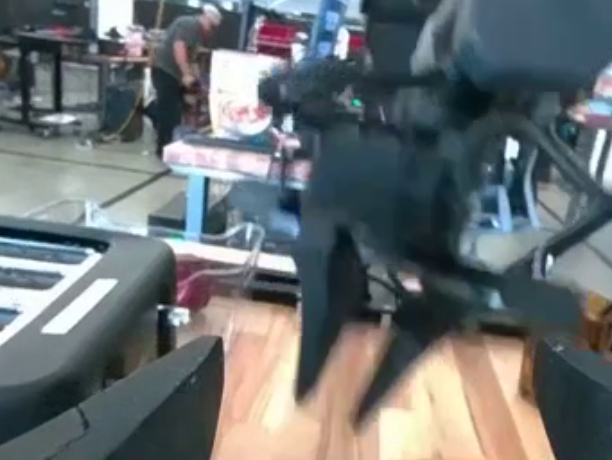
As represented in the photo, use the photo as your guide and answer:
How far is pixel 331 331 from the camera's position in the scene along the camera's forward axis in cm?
29.2

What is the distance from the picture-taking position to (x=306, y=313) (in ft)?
0.948

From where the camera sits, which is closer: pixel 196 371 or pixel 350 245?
pixel 196 371

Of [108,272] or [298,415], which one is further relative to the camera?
[298,415]

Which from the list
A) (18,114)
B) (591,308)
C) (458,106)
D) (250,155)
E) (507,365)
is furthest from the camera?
(18,114)

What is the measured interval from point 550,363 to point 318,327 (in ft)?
0.632

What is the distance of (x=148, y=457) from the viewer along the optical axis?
0.234 ft

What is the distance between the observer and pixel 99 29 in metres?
5.261

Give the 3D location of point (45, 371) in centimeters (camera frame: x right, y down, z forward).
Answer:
(-11.5, 6.2, 25.8)

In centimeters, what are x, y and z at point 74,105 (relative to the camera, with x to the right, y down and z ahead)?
(-213.8, -114.9, 555.6)

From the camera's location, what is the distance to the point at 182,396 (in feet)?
0.270

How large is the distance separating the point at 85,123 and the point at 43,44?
73.6cm

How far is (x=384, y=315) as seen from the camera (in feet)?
2.425

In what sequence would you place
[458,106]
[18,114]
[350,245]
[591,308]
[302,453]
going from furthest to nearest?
1. [18,114]
2. [591,308]
3. [302,453]
4. [350,245]
5. [458,106]

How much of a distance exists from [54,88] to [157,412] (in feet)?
19.716

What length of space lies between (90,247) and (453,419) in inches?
14.24

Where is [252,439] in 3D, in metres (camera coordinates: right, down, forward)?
(-0.045, 0.178, 0.489)

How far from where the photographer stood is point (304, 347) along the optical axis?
0.290 meters

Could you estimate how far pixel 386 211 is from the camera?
0.236 m

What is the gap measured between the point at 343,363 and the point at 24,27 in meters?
5.618

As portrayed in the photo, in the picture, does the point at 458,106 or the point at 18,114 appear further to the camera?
the point at 18,114

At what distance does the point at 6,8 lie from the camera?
17.189 feet

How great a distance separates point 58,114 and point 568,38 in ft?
19.422
